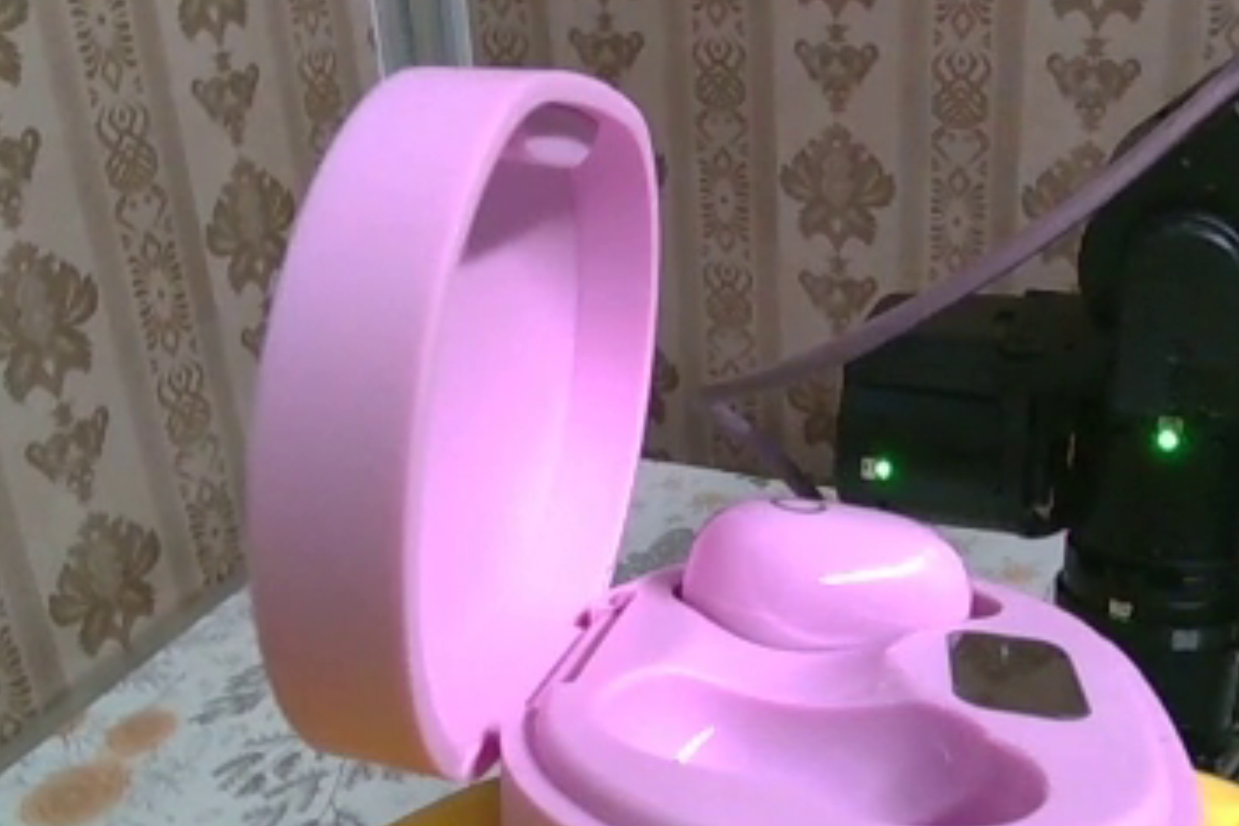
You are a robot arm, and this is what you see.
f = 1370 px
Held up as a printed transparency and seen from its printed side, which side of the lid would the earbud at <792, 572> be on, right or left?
Right
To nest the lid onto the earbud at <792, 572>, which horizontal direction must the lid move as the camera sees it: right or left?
Right
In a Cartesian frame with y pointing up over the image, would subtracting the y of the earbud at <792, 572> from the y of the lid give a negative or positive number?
Positive
